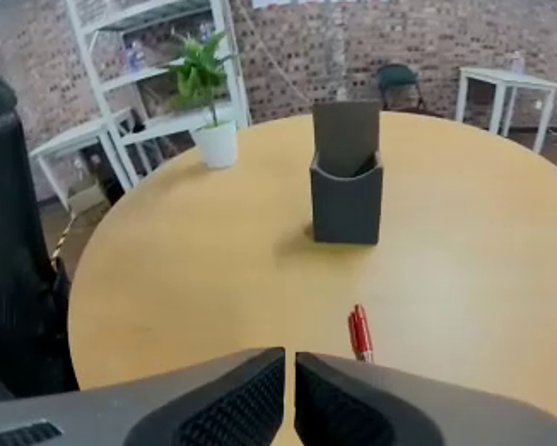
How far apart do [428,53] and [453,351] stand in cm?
267.2

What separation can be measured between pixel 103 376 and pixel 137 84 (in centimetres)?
250.6

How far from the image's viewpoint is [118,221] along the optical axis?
46.0 cm

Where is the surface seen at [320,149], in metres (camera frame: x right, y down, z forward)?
(0.052, -0.093, 0.316)

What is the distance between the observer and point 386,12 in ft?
5.583

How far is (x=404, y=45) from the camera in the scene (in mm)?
1856

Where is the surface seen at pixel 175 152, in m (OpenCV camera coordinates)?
(-1.017, -0.686, 2.405)

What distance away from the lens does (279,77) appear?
2.045 m

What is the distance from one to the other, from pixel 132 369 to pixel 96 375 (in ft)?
0.150

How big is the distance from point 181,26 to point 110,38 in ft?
2.142

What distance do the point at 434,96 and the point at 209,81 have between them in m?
2.527

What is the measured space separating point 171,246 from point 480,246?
1.395ft

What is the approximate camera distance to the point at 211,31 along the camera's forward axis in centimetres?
144.6

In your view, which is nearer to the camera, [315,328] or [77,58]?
[315,328]

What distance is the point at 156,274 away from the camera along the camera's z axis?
32.6 cm

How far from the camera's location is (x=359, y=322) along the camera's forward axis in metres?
0.220

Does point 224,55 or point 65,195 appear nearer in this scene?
point 224,55

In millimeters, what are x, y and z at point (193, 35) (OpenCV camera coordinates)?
(-706, -1535, 1797)

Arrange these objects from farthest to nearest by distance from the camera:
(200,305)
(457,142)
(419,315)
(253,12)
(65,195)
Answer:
1. (65,195)
2. (253,12)
3. (457,142)
4. (200,305)
5. (419,315)

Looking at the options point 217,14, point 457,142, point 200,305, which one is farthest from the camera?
point 217,14

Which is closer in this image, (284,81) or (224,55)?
(224,55)

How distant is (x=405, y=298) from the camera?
0.239 meters

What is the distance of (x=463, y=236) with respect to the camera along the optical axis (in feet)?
0.947
